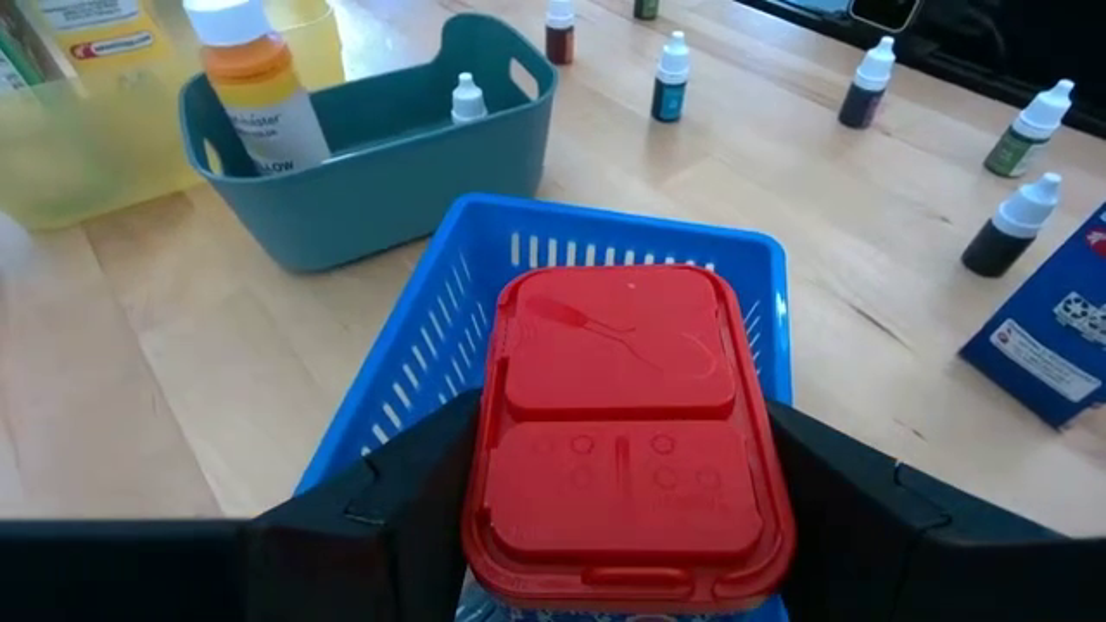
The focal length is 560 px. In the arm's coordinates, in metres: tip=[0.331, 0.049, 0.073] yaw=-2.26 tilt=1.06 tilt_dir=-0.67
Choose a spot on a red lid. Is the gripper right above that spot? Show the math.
Red lid: at (621, 424)
Going straight down, the gripper lands at: (609, 413)
Offset right in the picture ~ 0.000 m
Offset up in the picture ~ -0.013 m
Picture right, in the arm's axes = (cos(yaw), sin(yaw)) = (cos(-2.26), sin(-2.26)) = (-0.636, -0.772)
Picture up, in the arm's axes = (-sin(yaw), cos(yaw)) = (0.772, -0.636)
Move = offset right * picture right + offset up * picture up = 0.000 * (-0.636, -0.772) + (-0.013) * (0.772, -0.636) = (-0.010, 0.008) m
Goal = tip + move = (0.331, 0.049) + (-0.010, 0.008) = (0.321, 0.057) m
Distance to move = sqrt((-0.010)**2 + 0.008**2) = 0.013 m
Lined up (within 0.02 m)? 0.013 < 0.02, so yes
